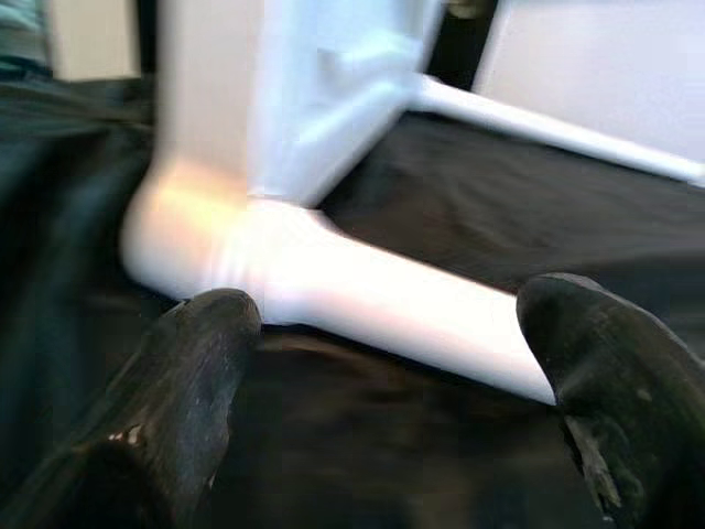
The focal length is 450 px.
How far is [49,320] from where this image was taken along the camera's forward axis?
16.0 centimetres

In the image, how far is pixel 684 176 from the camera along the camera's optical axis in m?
0.511

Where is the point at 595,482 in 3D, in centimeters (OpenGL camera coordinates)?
(4.0, -3.7, -7.3)

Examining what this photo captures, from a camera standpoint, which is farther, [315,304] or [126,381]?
[315,304]

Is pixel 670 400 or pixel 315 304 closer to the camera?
pixel 670 400

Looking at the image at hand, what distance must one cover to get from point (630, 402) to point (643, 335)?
0.010m

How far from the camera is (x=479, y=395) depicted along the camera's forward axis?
16.8 centimetres

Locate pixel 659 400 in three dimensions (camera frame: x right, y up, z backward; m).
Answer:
(0.042, -0.019, -0.061)

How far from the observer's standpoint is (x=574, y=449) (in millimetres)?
79

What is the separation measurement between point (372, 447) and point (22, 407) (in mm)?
106

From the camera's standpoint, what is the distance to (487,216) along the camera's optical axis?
0.332 metres

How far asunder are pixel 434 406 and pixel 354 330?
0.040 m

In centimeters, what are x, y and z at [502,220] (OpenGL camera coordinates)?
(11.1, 2.8, -32.8)

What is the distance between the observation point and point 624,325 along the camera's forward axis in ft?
0.230

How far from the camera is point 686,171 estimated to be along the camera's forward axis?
510 millimetres

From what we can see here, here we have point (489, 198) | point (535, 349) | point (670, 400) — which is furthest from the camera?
point (489, 198)

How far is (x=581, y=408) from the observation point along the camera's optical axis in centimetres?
7.6

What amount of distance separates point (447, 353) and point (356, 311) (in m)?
0.039

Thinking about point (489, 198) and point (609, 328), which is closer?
point (609, 328)

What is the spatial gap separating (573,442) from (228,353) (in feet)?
0.209

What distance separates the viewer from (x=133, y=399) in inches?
2.38

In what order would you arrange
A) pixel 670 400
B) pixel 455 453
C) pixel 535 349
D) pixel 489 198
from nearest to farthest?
pixel 670 400, pixel 535 349, pixel 455 453, pixel 489 198
